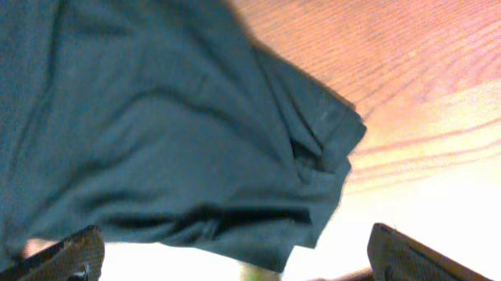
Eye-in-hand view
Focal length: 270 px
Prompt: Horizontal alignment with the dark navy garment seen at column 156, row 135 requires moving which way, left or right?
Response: left

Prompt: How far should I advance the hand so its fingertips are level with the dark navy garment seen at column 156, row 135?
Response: 0.22 metres

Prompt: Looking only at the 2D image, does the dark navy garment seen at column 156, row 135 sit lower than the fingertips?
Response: no

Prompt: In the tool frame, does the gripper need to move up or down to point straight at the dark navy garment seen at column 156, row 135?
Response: down

